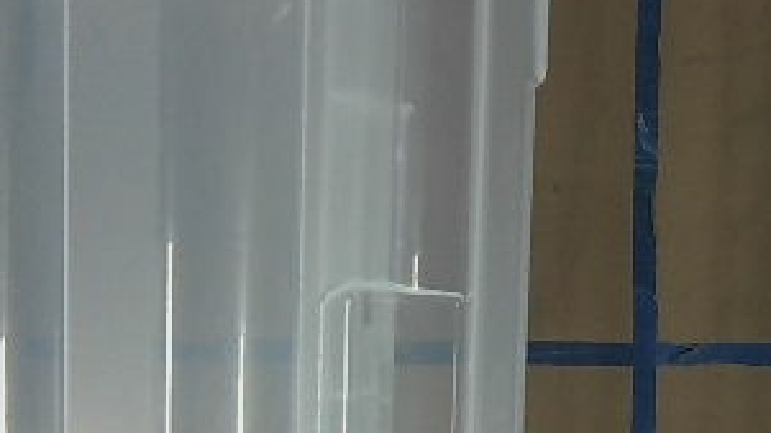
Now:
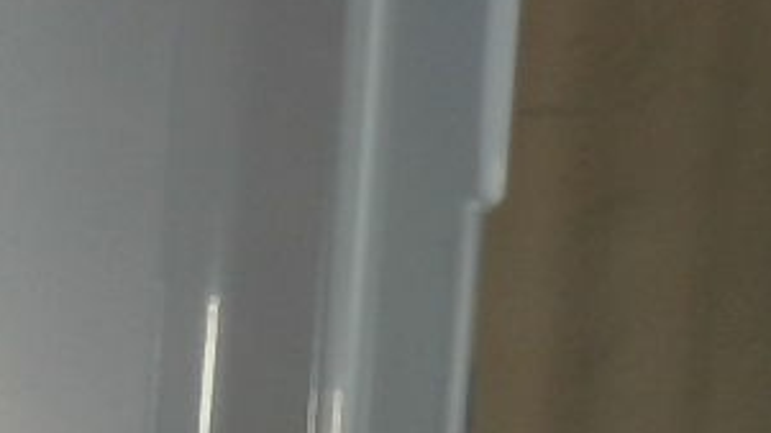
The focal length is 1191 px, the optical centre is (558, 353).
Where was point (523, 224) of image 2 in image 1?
[687, 136]
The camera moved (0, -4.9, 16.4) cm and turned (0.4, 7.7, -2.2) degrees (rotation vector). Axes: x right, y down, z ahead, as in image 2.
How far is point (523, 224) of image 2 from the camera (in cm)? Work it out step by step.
In image 1: (687, 136)
Lens distortion: small
Corrected for the turn = (687, 136) rotated by (-0.4, -7.7, 2.2) degrees = (534, 148)
Parallax in y = 148 - 224 = -76 px
Pixels from centre = 148 - 353 = -205 px
Depth = (focal length * move down - pixels from centre * move ahead) / parallax = (1191 * (-4.9) - (-205) * 16.4) / (-76) = (-5835.9 - (-3362)) / (-76) = -2473.9 / (-76) = 32.6 cm
